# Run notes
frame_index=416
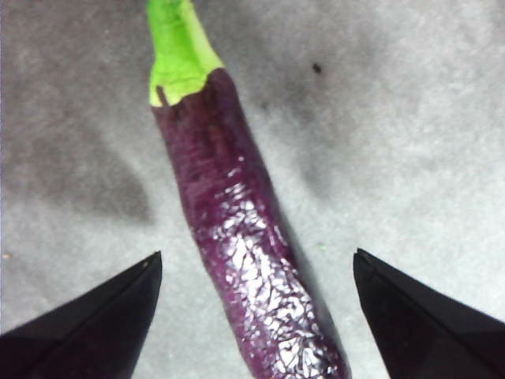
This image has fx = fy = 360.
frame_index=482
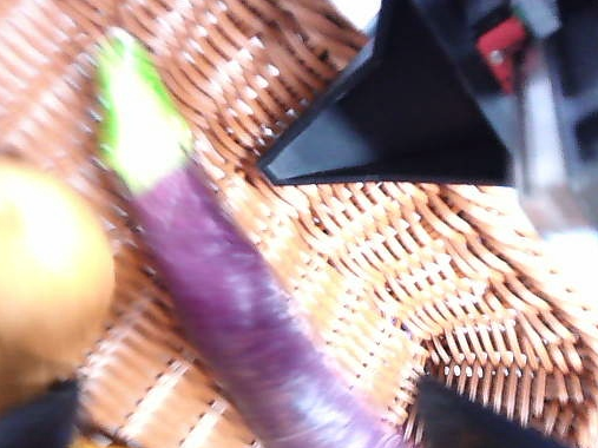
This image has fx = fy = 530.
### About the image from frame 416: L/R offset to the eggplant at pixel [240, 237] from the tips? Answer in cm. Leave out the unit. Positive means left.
+0.6

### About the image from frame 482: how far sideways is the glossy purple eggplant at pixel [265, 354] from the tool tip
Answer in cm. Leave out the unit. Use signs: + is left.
-0.5

